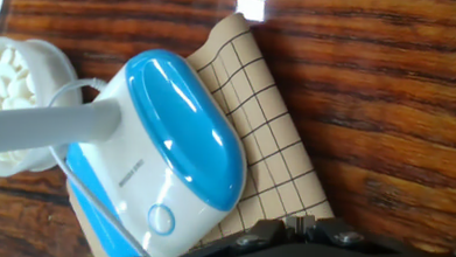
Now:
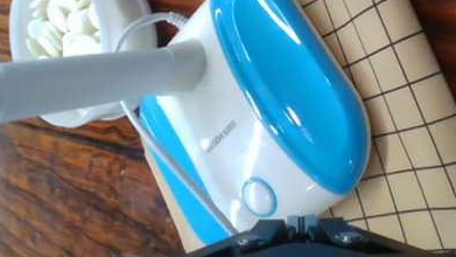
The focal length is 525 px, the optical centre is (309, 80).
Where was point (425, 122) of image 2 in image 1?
[279, 148]
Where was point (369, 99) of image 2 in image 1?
[244, 137]
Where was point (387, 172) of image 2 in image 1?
[259, 191]
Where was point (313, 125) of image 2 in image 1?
[203, 159]
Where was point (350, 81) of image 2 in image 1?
[231, 124]
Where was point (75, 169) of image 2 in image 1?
[6, 220]
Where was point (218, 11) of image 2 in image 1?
[131, 75]
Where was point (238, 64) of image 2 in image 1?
[146, 115]
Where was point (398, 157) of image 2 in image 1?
[265, 178]
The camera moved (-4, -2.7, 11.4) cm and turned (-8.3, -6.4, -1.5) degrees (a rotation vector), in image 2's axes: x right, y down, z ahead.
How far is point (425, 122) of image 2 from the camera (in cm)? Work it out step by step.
Match in image 1: (279, 148)
Lens distortion: small
Corrected for the turn = (279, 148) rotated by (8.3, 6.4, 1.5) degrees = (337, 71)
Disparity in x = 337 - 425 = -88 px
Pixels from centre = 337 - 309 = 28 px
Depth = (focal length · move right - pixels from centre · move ahead) / disparity = (525 · (-4) - 28 · 11.4) / (-88) = (-2100 - 319.2) / (-88) = -2419.2 / (-88) = 27.5 cm
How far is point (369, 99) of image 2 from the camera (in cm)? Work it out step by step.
Match in image 1: (244, 137)
Lens distortion: small
Corrected for the turn = (244, 137) rotated by (8.3, 6.4, 1.5) degrees = (303, 60)
Disparity in x = 303 - 369 = -66 px
Pixels from centre = 303 - 309 = -6 px
Depth = (focal length · move right - pixels from centre · move ahead) / disparity = (525 · (-4) - (-6) · 11.4) / (-66) = (-2100 - (-68.4)) / (-66) = -2031.6 / (-66) = 30.8 cm
